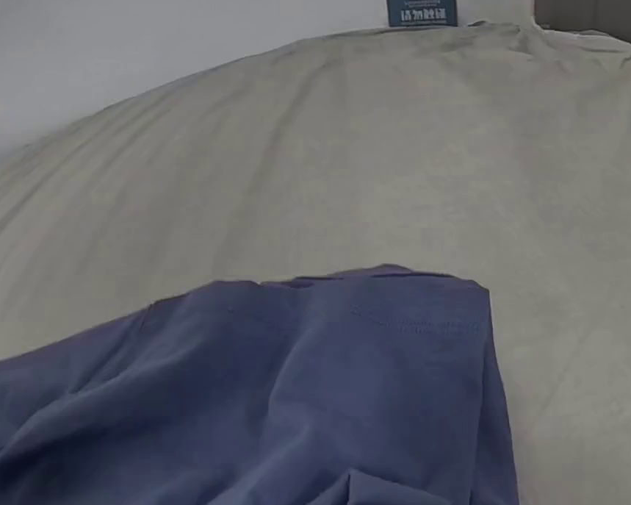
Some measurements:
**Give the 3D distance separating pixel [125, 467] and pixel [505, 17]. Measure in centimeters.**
124.7 cm

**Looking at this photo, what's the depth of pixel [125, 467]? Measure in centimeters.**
14.1 cm

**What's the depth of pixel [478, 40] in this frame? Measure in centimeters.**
67.5 cm

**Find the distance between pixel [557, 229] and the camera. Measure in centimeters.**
22.2 cm

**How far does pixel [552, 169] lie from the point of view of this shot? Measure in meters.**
0.271 m

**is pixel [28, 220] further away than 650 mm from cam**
nope

